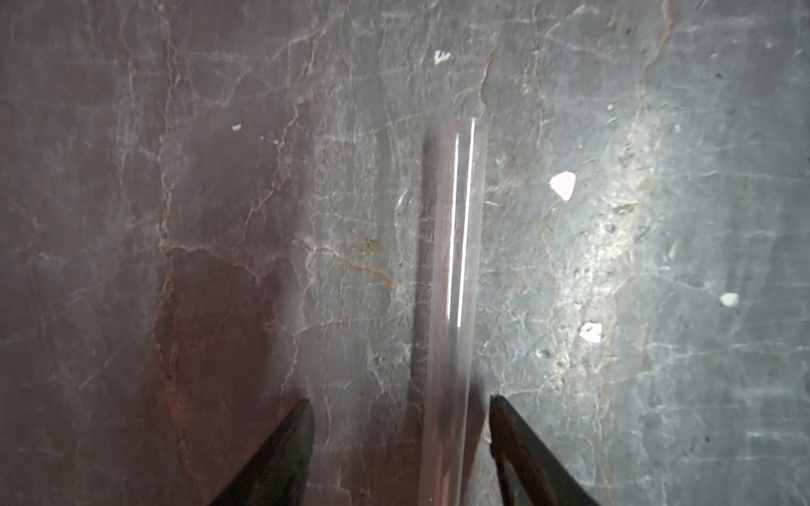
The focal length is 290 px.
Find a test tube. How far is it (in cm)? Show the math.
Position in the image: (462, 135)
Edges: (430, 311), (474, 313)
Apparent size = √((474 - 430)² + (313 - 311)²) = 44 px
True size ≈ 1.6 cm
Depth = focal length · true size / apparent size = 290 · 1.6 / 44 = 10.5 cm
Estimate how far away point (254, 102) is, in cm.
10.9
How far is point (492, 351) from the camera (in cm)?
10.2
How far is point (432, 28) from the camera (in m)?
0.101
